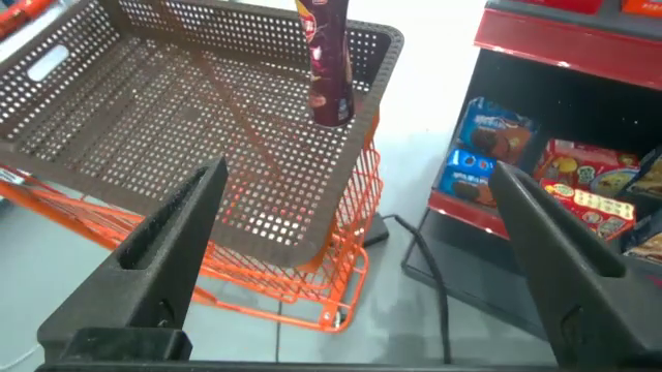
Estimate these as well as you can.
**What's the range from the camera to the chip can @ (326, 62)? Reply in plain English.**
The chip can @ (326, 62) appears at a camera distance of 32.0 cm.

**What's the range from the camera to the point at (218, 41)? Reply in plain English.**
The point at (218, 41) appears at a camera distance of 51.5 cm.

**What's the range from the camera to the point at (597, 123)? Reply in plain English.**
The point at (597, 123) appears at a camera distance of 59.2 cm.

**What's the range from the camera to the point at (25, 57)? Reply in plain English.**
The point at (25, 57) appears at a camera distance of 45.4 cm.

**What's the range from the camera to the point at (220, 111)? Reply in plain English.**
The point at (220, 111) appears at a camera distance of 46.9 cm.

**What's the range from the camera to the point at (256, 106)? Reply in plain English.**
The point at (256, 106) appears at a camera distance of 46.8 cm.

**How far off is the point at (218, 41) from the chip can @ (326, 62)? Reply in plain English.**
The point at (218, 41) lies at a distance from the chip can @ (326, 62) of about 27.9 cm.

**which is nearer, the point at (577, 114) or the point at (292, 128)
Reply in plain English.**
Between the point at (577, 114) and the point at (292, 128), the one that comes first in depth is the point at (292, 128).

